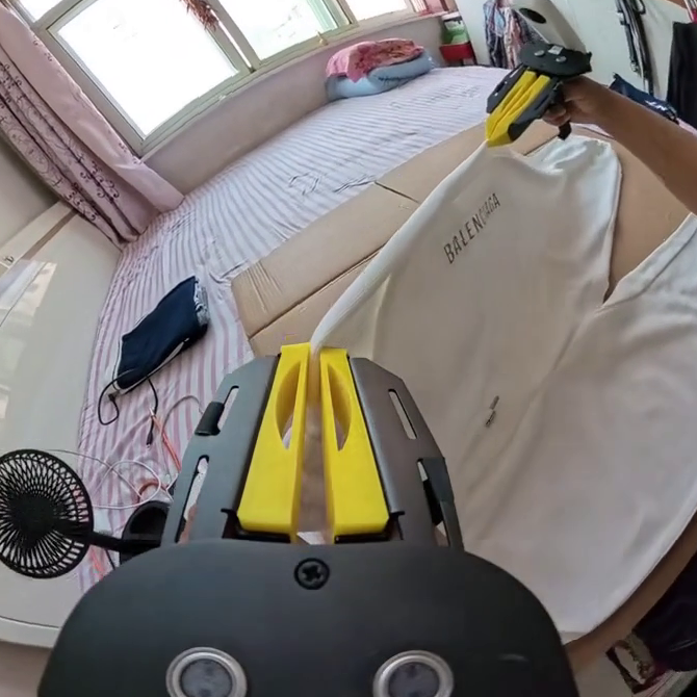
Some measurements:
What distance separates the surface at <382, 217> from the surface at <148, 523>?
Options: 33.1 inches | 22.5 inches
33.1 inches

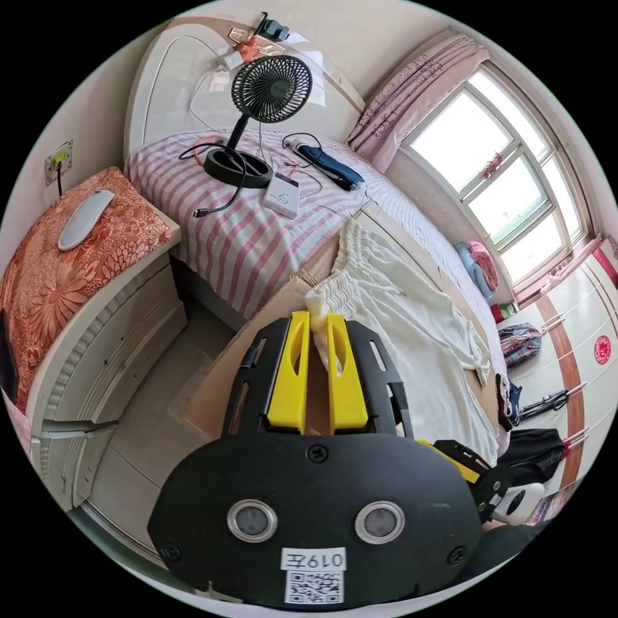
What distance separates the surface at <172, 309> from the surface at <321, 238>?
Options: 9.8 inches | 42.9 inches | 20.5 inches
20.5 inches

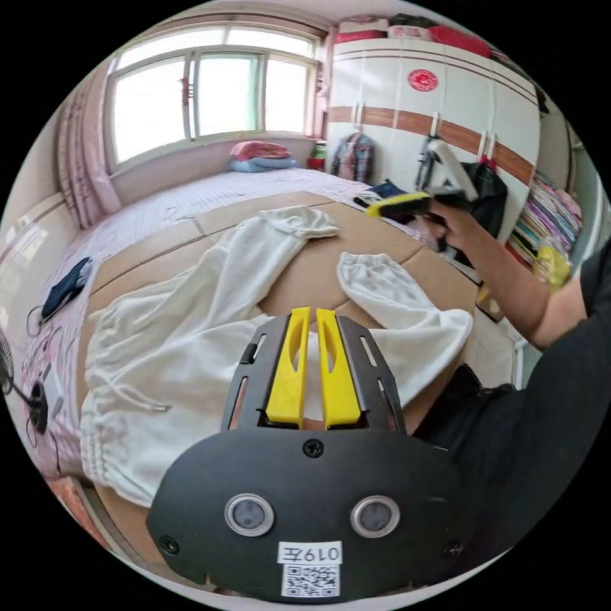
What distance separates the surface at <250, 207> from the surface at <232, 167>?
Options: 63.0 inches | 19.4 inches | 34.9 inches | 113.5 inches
63.0 inches

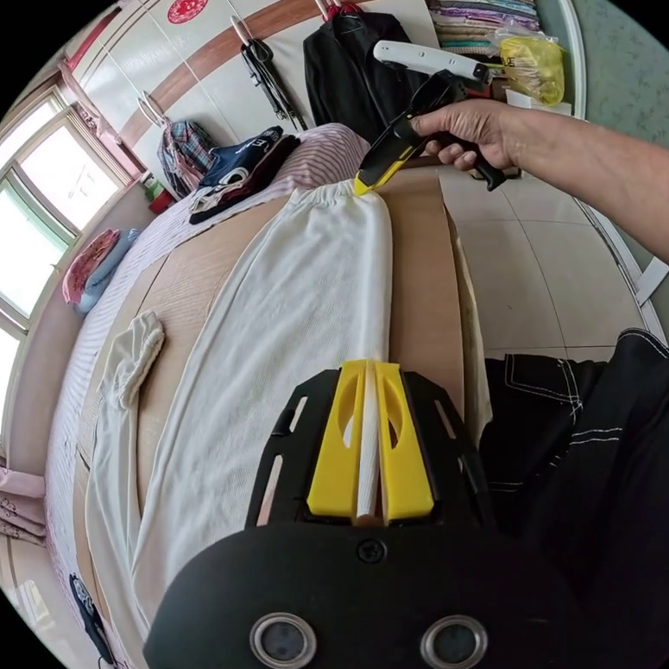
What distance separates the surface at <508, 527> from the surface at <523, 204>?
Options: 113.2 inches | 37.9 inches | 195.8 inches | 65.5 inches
65.5 inches

